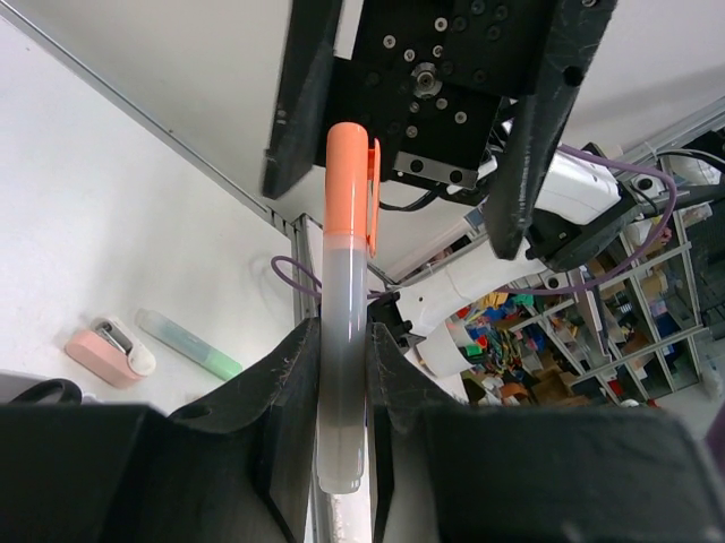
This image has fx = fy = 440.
**Question:** Pick the farther one: the spot at x=562, y=255 or the orange highlighter at x=346, y=328. Format: JSON
**Answer:** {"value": "spot at x=562, y=255"}

**Question:** Between the spot at x=61, y=19 and the orange highlighter at x=346, y=328, how far is it? Answer in m. Format: JSON
**Answer:** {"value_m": 0.690}

**Question:** distance from the spot at x=120, y=233 to the spot at x=315, y=111? Answer in m. Format: JSON
**Answer:** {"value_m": 0.382}

**Question:** Give an estimate of the distance between the spot at x=419, y=312 and the spot at x=344, y=372. Answer in m. Format: JSON
**Answer:** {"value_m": 0.490}

**Question:** What is the Euclidean distance between the spot at x=245, y=291 and the spot at x=562, y=255? Answer in m. Format: JSON
**Answer:** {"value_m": 0.396}

**Question:** What's the distance from my viewpoint to the spot at x=120, y=233? Answer in m. Format: JSON
**Answer:** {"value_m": 0.459}

**Question:** Does the spot at x=344, y=372 fall at a range of less than 0.05 m from the camera? Format: JSON
**Answer:** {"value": false}

**Question:** Give the depth of the spot at x=315, y=111 relative to the camera. Answer in m. Format: JSON
**Answer:** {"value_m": 0.156}

